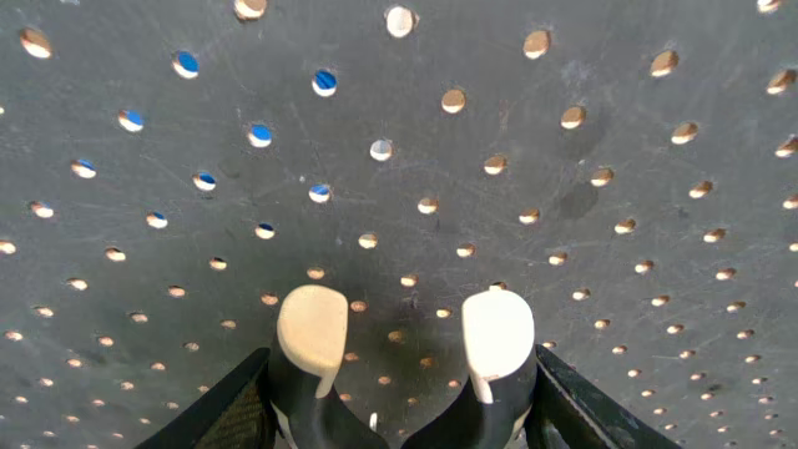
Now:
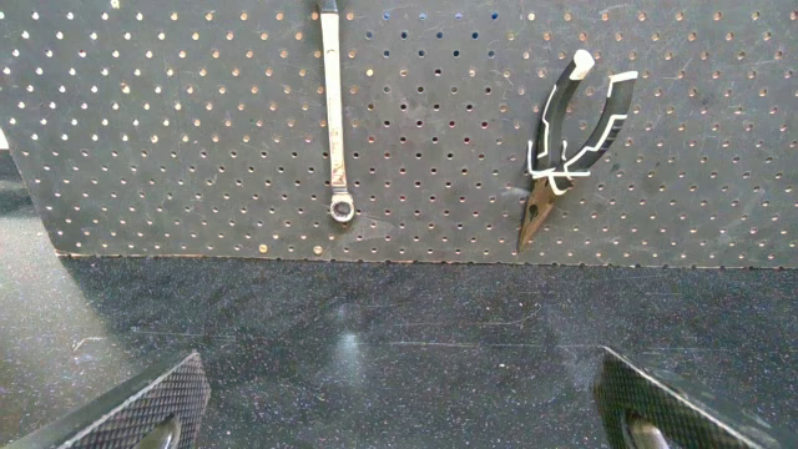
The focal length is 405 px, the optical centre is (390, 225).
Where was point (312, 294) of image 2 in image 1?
out of view
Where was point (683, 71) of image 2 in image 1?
[695, 351]
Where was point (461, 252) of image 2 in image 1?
out of view
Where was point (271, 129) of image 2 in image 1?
out of view
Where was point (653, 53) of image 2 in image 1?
[648, 322]
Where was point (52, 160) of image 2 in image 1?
out of view
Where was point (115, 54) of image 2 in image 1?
out of view
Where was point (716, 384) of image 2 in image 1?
out of view
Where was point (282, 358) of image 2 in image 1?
out of view
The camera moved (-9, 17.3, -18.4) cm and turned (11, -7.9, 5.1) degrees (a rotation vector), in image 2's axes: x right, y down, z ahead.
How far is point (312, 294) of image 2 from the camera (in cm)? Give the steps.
In image 1: out of view, so can't triangulate
Estimated depth ≈ 34.7 cm
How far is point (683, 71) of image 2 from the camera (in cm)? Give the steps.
In image 1: (695, 351)
Lens distortion: small
With the camera's turn undone = (695, 351) rotated by (-11, 7.9, -5.1) degrees = (843, 430)
Disparity in y = 430 - 71 = 359 px
Pixels from centre = 430 - 225 = 205 px
Depth = (focal length × move down - pixels from centre × move ahead) / disparity = (405 × 17.3 - 205 × (-18.4)) / 359 = (7006.5 - (-3772)) / 359 = 10778.5 / 359 = 30.0 cm
